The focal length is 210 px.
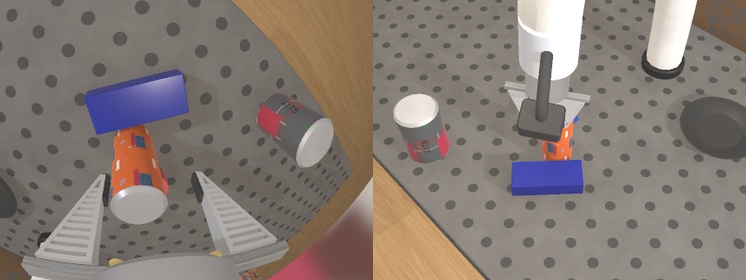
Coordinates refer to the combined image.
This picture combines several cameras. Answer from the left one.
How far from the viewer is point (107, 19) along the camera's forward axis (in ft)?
0.69

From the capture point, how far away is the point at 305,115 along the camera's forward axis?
25.5cm

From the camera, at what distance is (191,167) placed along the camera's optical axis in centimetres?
35.4

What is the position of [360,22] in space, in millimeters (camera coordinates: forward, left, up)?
(1349, -1716, 947)

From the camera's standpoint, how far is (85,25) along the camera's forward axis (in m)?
0.21

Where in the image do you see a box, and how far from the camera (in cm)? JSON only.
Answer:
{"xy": [137, 101], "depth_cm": 24.4}

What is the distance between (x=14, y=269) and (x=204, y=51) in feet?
2.13

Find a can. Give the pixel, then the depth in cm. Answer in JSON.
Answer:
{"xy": [136, 178], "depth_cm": 18.6}

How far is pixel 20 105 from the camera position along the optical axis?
22.7cm

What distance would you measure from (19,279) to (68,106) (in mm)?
494

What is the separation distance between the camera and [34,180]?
0.29 metres

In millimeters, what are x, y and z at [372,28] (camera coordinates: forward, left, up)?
(1430, -2004, 965)

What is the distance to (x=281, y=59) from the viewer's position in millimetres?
302

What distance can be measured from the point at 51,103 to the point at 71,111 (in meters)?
0.03

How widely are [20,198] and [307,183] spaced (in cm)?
64.0

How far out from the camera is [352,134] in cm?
202.0
